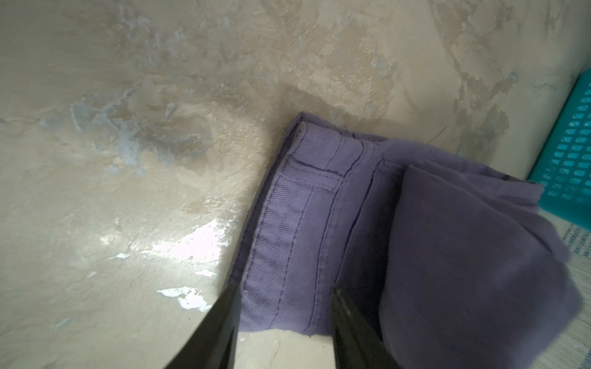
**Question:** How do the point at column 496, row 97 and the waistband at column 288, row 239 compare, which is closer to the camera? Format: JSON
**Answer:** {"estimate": "waistband at column 288, row 239"}

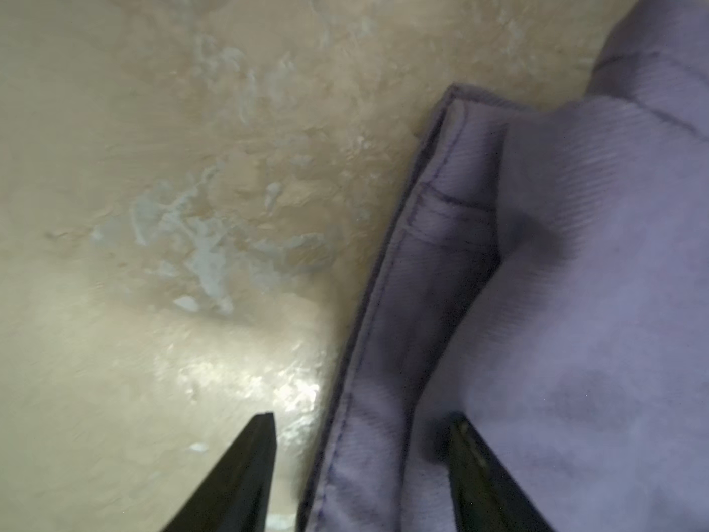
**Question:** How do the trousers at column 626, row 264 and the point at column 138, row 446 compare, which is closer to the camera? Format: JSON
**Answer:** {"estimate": "trousers at column 626, row 264"}

